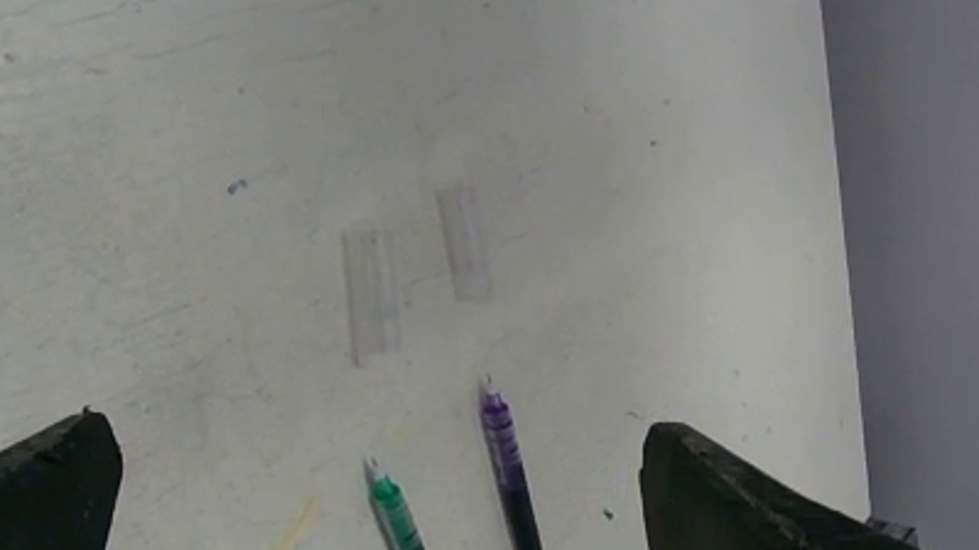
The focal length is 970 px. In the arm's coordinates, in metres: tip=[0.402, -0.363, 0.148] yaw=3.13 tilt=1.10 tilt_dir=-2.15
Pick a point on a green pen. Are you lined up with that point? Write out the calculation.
Green pen: pixel (391, 509)
Going straight down, the gripper lands at: (14, 388)
Gap right in the picture ≈ 0.125 m
Gap up in the picture ≈ -0.049 m
Picture right, in the arm's axes = (cos(yaw), sin(yaw)) = (cos(3.13), sin(3.13)) = (-1.000, 0.012)
Picture up, in the arm's axes = (-sin(yaw), cos(yaw)) = (-0.012, -1.000)
Move = gap right × picture right + gap up × picture up = 0.125 × (-1.000, 0.012) + (-0.049) × (-0.012, -1.000) = (-0.124, 0.051) m
New position = tip + move = (0.402, -0.363) + (-0.124, 0.051) = (0.278, -0.312) m
Length of the move = √((-0.124)² + 0.051²) = 0.134 m
Lined up (within 0.02 m)? 0.134 ≥ 0.02, so no
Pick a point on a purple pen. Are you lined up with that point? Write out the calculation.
Purple pen: pixel (494, 411)
Going straight down, the gripper lands at: (14, 388)
Gap right in the picture ≈ 0.177 m
Gap up in the picture ≈ -0.019 m
Picture right, in the arm's axes = (cos(yaw), sin(yaw)) = (cos(3.13), sin(3.13)) = (-1.000, 0.012)
Picture up, in the arm's axes = (-sin(yaw), cos(yaw)) = (-0.012, -1.000)
Move = gap right × picture right + gap up × picture up = 0.177 × (-1.000, 0.012) + (-0.019) × (-0.012, -1.000) = (-0.177, 0.021) m
New position = tip + move = (0.402, -0.363) + (-0.177, 0.021) = (0.225, -0.342) m
Length of the move = √((-0.177)² + 0.021²) = 0.178 m
Lined up (within 0.02 m)? 0.178 ≥ 0.02, so no
